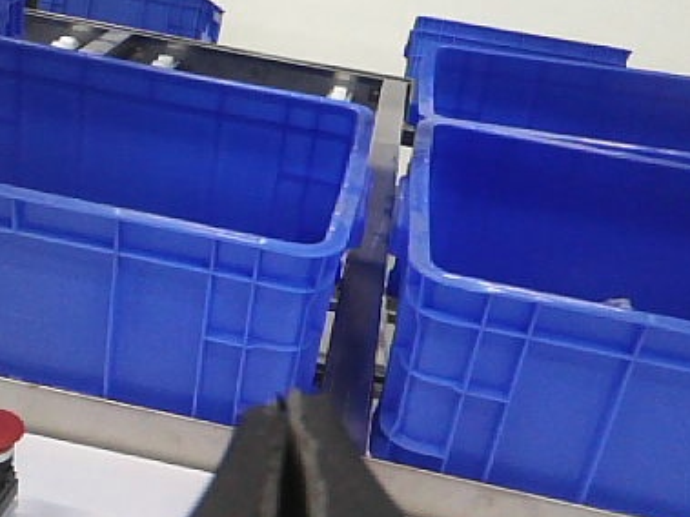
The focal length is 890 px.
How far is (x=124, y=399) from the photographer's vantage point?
0.628 meters

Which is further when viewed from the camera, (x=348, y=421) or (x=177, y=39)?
(x=177, y=39)

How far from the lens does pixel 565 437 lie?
606 mm

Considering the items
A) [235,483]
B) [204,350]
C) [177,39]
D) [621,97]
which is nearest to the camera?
[235,483]

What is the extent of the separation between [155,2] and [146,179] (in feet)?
4.753

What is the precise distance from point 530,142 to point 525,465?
1.072ft

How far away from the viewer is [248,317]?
58.4cm

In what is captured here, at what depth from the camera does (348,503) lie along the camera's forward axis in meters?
0.087

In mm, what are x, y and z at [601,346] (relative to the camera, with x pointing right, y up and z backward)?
(156, -54, -569)

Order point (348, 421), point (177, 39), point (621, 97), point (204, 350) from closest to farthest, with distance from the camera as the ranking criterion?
point (204, 350) → point (348, 421) → point (621, 97) → point (177, 39)

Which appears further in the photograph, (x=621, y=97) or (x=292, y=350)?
(x=621, y=97)

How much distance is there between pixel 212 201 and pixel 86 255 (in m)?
0.306

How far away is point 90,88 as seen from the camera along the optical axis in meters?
0.840

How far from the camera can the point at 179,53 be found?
1483 mm

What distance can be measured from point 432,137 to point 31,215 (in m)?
0.369

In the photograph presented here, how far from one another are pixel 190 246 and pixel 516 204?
394 mm

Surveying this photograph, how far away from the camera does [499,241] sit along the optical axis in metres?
0.873

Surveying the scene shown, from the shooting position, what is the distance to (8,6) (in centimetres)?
106.4

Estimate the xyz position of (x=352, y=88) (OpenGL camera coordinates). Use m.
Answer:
(0.012, 0.281, -1.473)

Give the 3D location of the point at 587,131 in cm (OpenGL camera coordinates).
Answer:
(29.6, 15.6, -113.0)

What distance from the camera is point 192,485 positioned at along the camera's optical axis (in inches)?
23.94

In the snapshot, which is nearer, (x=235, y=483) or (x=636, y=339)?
(x=235, y=483)

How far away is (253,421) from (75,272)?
506 mm
